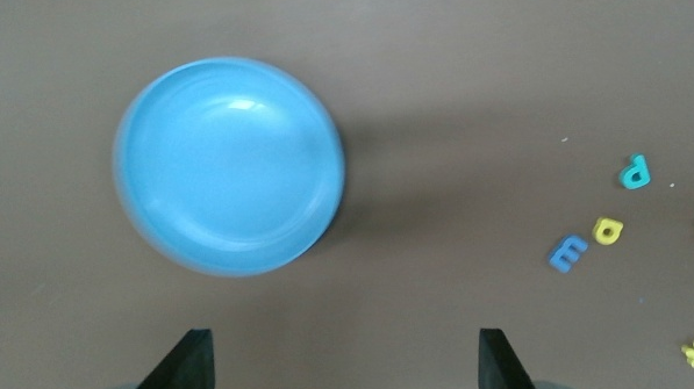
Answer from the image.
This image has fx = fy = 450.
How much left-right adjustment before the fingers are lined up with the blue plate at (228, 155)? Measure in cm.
left: 13 centimeters
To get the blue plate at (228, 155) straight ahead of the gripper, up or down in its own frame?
up
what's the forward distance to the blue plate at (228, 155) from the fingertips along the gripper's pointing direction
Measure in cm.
roughly 25 centimeters
